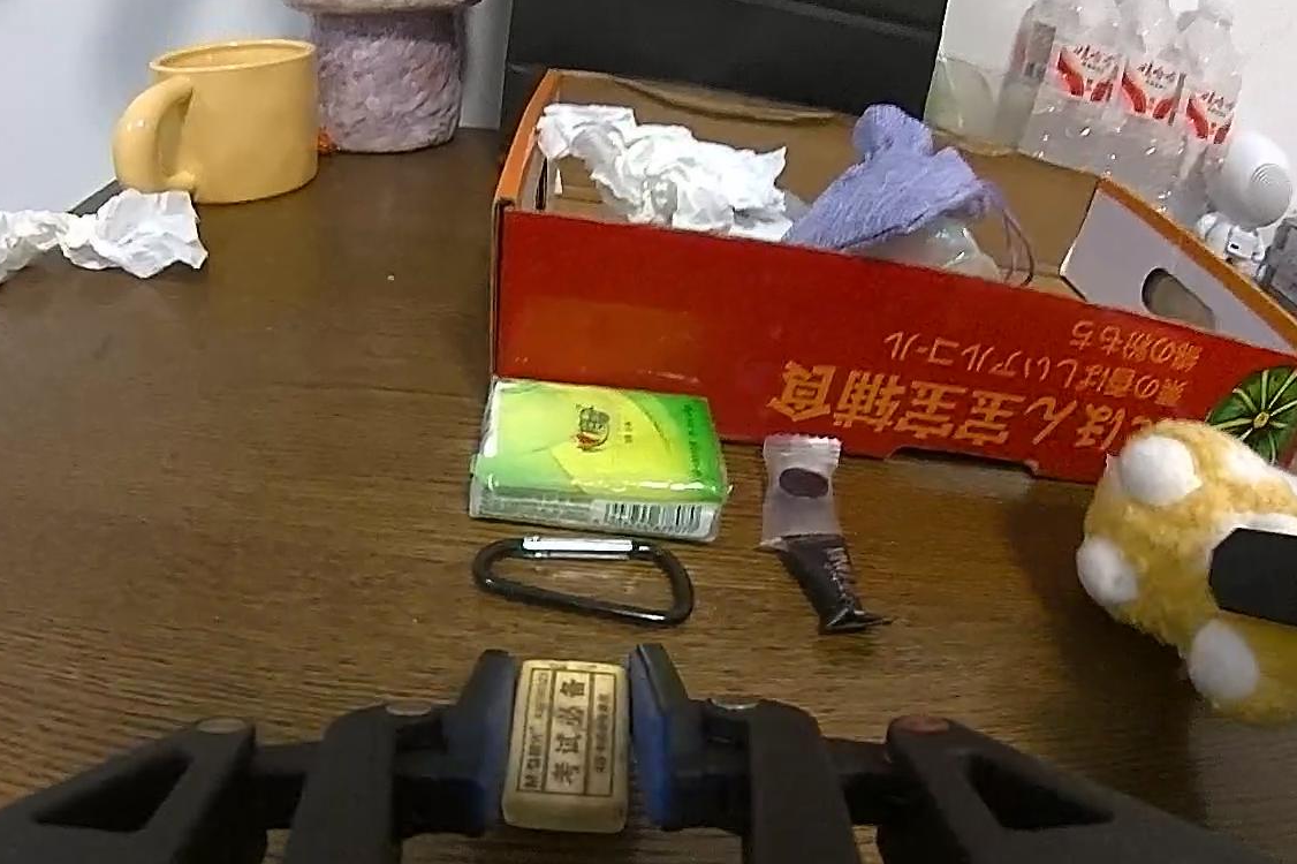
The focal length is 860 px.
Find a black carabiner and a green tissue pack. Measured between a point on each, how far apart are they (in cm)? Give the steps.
Black carabiner: pixel (600, 550), depth ≈ 22.2 cm
Green tissue pack: pixel (568, 456), depth ≈ 22.8 cm
Offset in the image plane ≈ 2.6 cm
Depth offset = 22.8 - 22.2 = 0.6 cm
Straight-line distance = sqrt(offset in the image plane^2 + depth offset^2) = sqrt(2.6^2 + 0.6^2) = 2.7 cm
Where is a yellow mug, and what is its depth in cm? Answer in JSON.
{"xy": [222, 128], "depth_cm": 39.7}
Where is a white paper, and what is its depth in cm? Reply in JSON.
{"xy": [139, 233], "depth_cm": 34.9}
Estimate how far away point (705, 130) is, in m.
0.426
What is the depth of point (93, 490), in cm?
22.8
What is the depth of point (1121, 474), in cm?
19.2
